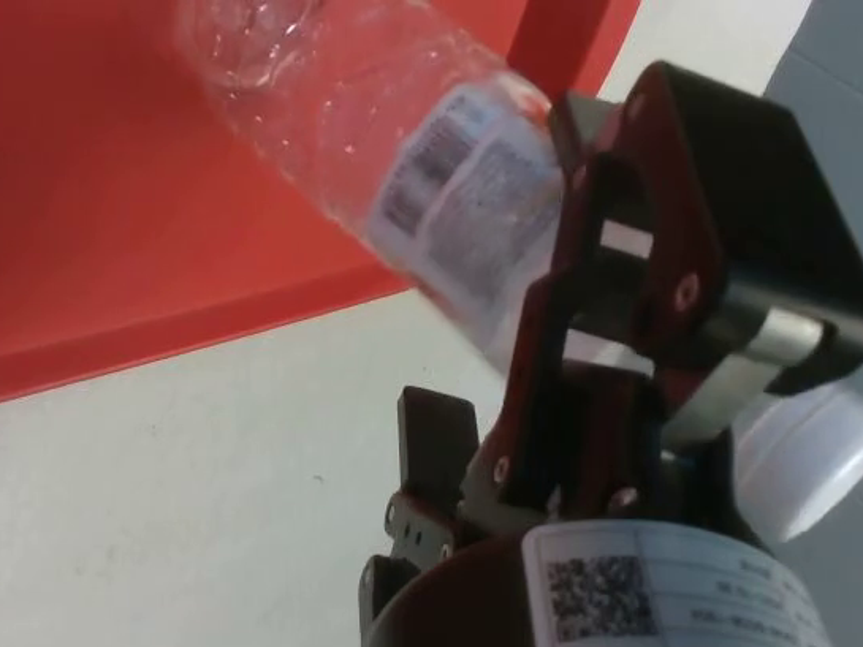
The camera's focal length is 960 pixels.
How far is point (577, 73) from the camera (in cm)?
39.4
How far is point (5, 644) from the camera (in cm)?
47.1
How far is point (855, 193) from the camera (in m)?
1.238
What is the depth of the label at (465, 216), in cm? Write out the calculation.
Physical size: about 4.4 cm
Endpoints: (413, 276), (541, 129)
Size in the image = sqrt((541 - 413)^2 + (276 - 129)^2) = 195 px
Depth = focal length * physical size / size in the image = 960 * 4.4 / 195 = 21.7 cm
